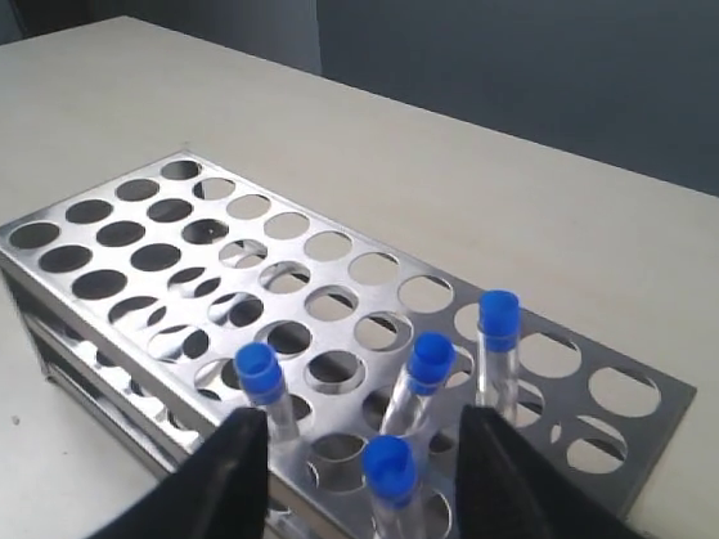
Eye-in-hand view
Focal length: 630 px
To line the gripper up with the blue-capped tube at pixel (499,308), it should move 39 millimetres to the right and 2 millimetres up.
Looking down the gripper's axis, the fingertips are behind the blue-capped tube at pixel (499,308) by 64 millimetres.
